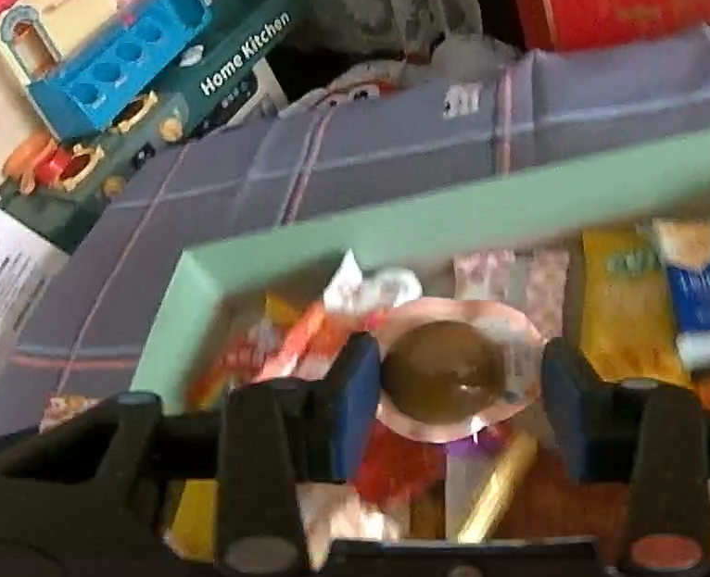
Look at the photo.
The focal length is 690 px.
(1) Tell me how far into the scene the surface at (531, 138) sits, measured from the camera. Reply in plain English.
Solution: Measured from the camera, the surface at (531, 138) is 42.7 cm away.
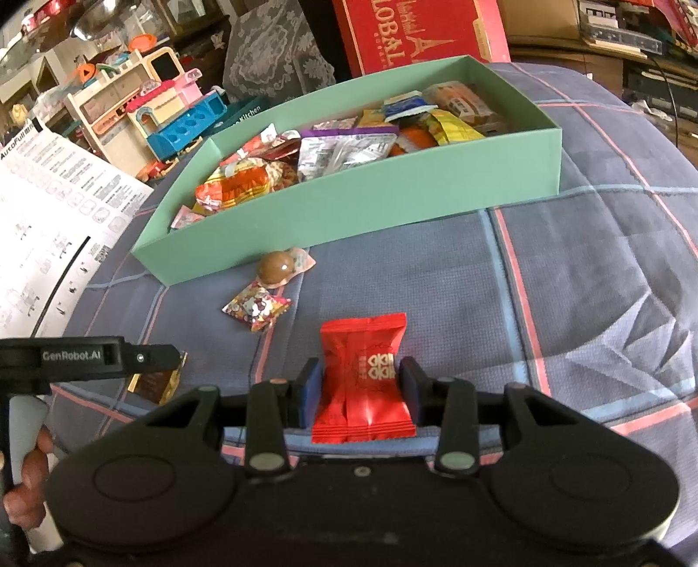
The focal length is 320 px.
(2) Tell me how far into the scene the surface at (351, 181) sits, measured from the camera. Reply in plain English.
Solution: Measured from the camera, the surface at (351, 181) is 21.1 cm away.
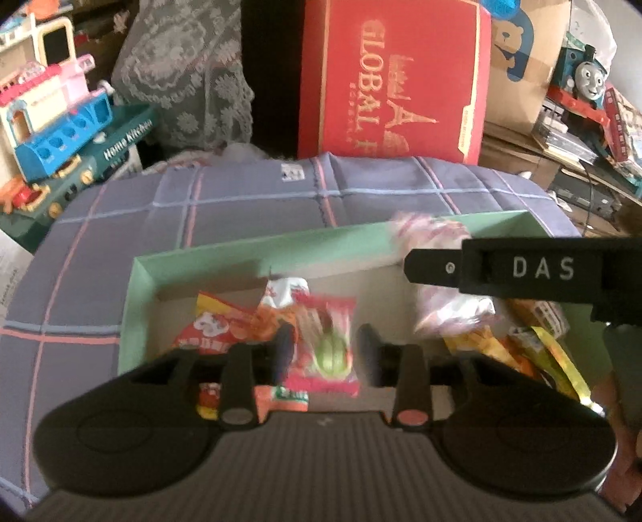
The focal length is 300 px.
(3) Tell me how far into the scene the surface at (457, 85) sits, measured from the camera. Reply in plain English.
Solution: Measured from the camera, the surface at (457, 85) is 42.6 cm away.
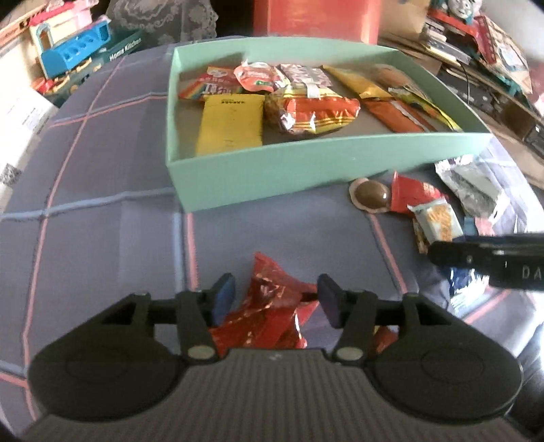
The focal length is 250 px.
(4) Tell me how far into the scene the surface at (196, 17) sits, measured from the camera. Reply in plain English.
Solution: Measured from the camera, the surface at (196, 17) is 66.6 cm away.
